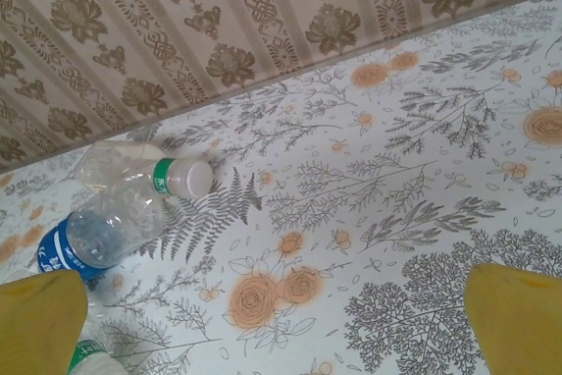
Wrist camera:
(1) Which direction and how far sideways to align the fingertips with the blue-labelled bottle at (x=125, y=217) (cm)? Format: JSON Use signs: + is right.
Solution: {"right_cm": -13.7}
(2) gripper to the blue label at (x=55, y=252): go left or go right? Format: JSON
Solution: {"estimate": "left"}
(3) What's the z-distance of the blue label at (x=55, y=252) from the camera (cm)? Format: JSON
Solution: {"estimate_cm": 35.6}
